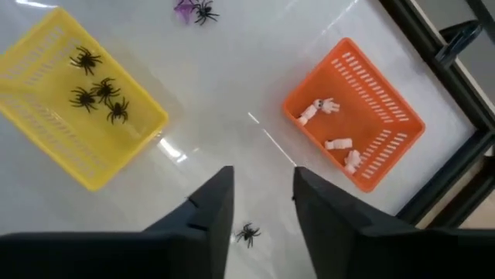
(1) Sideways move to line up with the black spider at [247, 232], please. A rough figure will do.
Solution: 1cm to the left.
(2) How deep is the black spider at [247, 232] relative to the fingertips, in the gripper's pointing direction? A rough figure will do.
Solution: 18cm.
